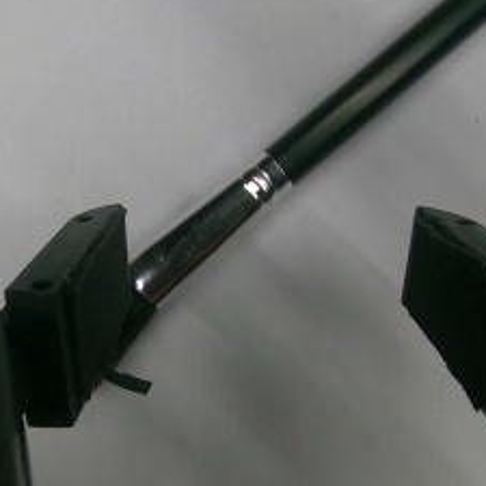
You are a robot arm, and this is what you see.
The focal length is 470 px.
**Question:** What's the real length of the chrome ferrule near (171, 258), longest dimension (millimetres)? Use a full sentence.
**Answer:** The true length of the chrome ferrule near (171, 258), not its pixel size, is 46 mm.

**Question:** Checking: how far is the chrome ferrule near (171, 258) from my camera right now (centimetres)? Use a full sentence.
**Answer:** In this image, the depth of the chrome ferrule near (171, 258) is roughly 11.5 cm.

